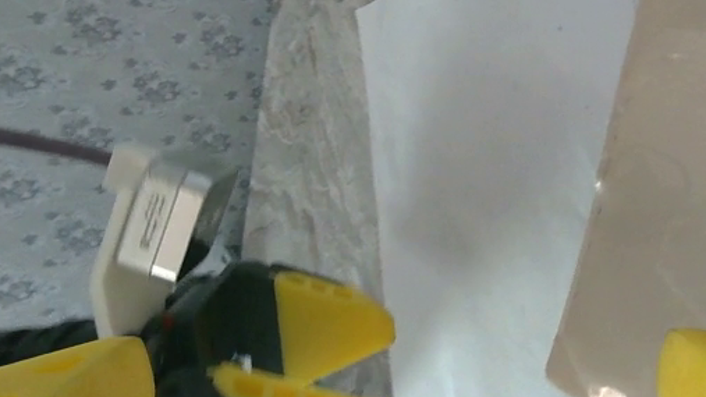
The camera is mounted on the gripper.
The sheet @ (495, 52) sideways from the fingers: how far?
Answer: 2.0 inches right
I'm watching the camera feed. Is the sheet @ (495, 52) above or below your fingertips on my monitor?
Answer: above
